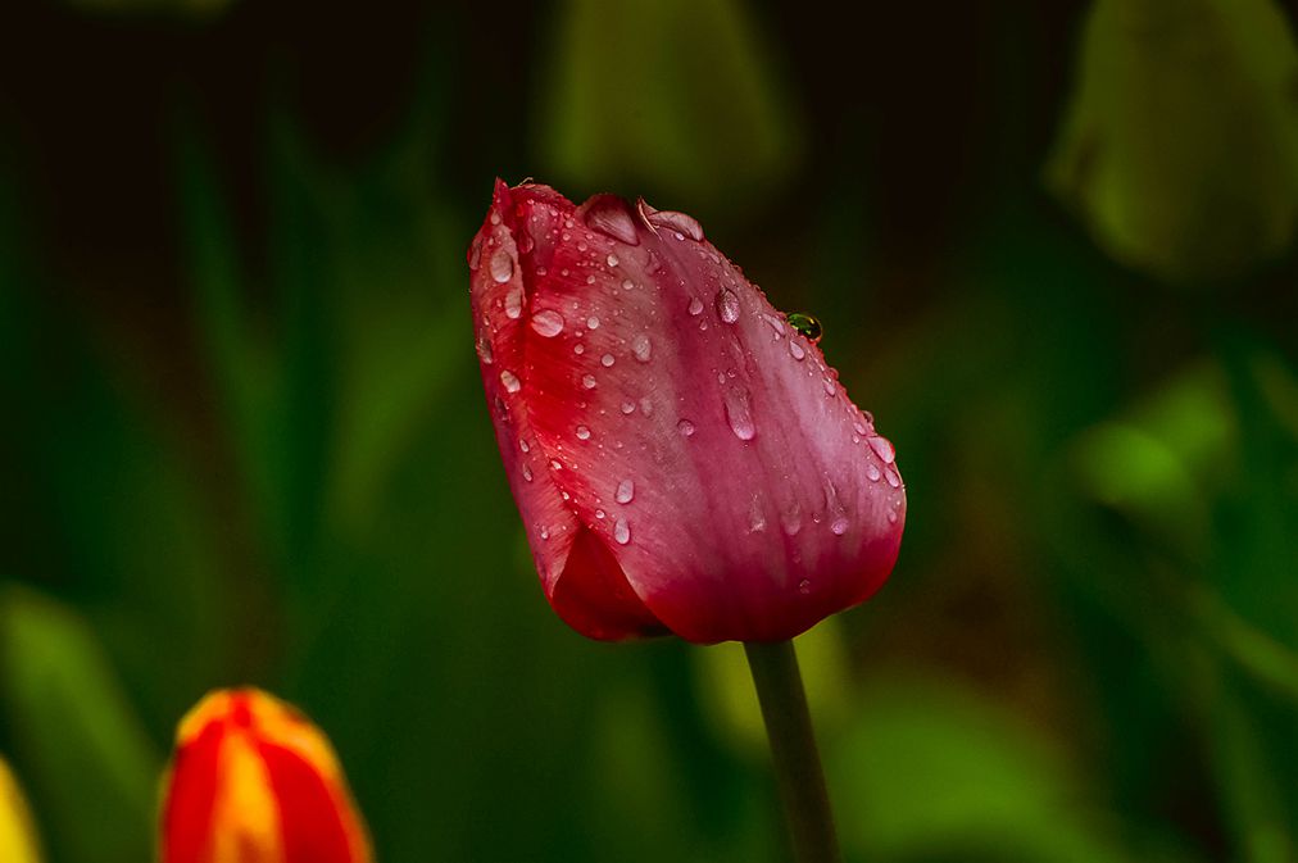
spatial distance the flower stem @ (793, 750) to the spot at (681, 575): 0.026m
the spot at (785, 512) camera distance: 0.304m
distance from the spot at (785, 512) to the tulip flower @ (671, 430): 0.017m
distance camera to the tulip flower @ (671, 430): 0.300m
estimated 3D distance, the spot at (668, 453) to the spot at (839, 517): 0.023m
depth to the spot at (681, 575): 0.304m
